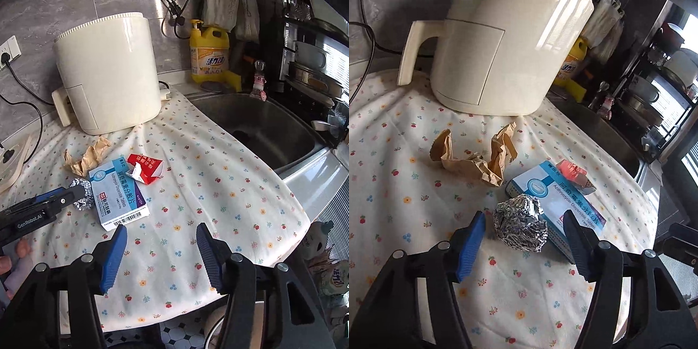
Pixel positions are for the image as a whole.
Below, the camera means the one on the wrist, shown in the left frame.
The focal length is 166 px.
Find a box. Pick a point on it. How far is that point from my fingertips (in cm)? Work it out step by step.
Where the fingertips would meet: at (161, 229), depth ≈ 12.9 cm
Box: at (118, 193), depth ≈ 21.7 cm
Ahead = object depth − fingertip depth = 21.7 − 12.9 = 8.8 cm
Right of the fingertips ≈ -5.8 cm
Down from the fingertips ≈ -2.3 cm
Distance = √(ahead² + right² + down²) = √(8.8² + (-5.8)² + (-2.3)²) = 10.8 cm
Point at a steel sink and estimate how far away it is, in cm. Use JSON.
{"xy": [255, 126], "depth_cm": 48.1}
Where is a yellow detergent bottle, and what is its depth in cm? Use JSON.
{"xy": [209, 56], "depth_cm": 40.2}
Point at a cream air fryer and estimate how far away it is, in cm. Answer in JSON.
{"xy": [107, 81], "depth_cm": 25.1}
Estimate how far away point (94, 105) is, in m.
0.284
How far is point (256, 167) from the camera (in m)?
0.233
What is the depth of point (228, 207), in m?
0.206
